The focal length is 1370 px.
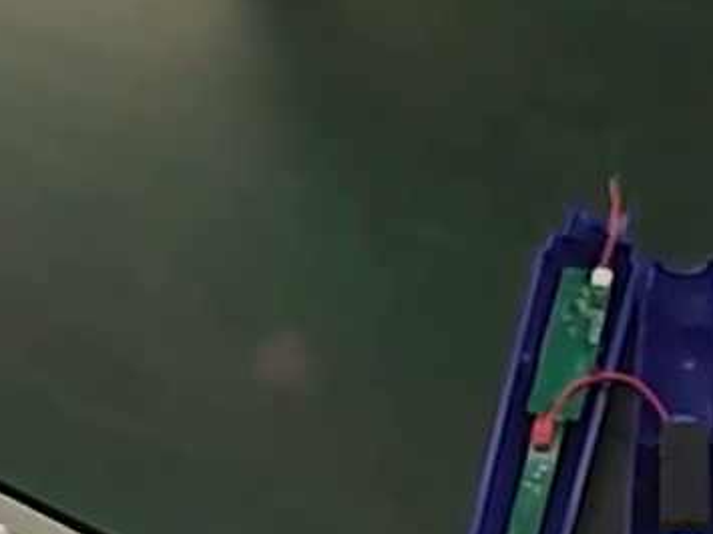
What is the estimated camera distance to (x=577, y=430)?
1.590 ft

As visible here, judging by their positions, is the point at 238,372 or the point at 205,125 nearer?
the point at 238,372

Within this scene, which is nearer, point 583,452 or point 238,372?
point 583,452

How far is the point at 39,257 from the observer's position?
0.607 metres

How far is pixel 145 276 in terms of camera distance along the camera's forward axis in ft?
1.950

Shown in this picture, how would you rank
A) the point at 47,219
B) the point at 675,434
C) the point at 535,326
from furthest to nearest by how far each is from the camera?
1. the point at 47,219
2. the point at 535,326
3. the point at 675,434

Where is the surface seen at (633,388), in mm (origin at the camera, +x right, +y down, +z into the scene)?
(99, 43, 489)

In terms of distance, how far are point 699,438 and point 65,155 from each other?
33.7cm

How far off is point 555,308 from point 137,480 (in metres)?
0.170

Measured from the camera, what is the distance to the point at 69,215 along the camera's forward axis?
2.047 ft

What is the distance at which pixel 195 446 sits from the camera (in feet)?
1.702

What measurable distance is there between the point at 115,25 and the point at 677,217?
0.318 metres

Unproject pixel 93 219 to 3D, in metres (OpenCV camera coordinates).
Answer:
(-0.119, -0.021, 0.619)

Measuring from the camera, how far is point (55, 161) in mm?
651

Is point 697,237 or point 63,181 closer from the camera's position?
point 697,237

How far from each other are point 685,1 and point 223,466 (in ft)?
1.009

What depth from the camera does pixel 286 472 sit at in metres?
0.506

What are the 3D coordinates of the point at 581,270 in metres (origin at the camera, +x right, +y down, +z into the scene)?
(0.088, 0.001, 0.532)

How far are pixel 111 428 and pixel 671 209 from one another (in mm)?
243

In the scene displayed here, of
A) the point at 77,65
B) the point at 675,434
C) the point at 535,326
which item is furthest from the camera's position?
the point at 77,65

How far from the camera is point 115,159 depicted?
648mm

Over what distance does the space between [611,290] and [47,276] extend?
0.804ft

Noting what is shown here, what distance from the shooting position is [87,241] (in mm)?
609
